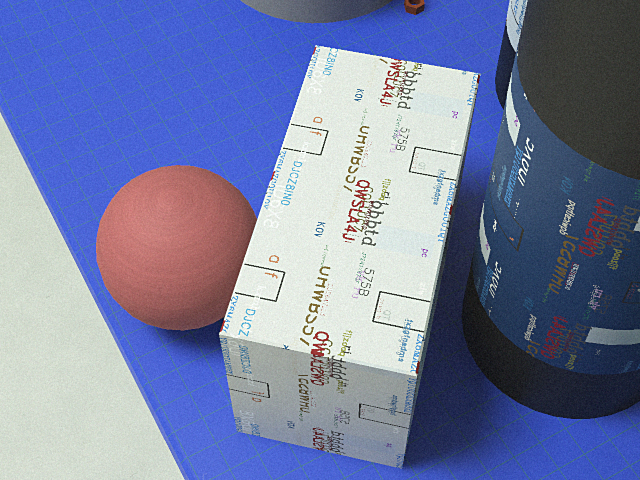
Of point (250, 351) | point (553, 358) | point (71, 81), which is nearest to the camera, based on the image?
point (250, 351)

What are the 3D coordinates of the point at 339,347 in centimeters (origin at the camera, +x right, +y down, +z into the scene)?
(0.6, 3.5, 34.0)

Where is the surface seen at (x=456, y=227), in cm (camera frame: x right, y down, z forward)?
(6.1, -0.6, 46.6)

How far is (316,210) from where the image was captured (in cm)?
37.1

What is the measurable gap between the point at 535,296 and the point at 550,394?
0.204 feet

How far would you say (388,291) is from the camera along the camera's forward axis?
35.2 centimetres

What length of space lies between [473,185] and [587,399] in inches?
4.80

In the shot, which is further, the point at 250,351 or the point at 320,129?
the point at 320,129

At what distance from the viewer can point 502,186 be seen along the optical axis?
1.125 ft

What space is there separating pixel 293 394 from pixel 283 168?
8.2 cm

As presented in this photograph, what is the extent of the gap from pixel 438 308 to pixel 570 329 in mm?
91

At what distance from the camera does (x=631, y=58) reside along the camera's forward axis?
0.255 m

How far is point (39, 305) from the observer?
4.407 feet

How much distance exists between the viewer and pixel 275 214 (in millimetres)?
370

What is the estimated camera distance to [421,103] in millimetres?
398

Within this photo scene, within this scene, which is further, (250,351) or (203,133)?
(203,133)

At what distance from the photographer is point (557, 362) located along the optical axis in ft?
1.246
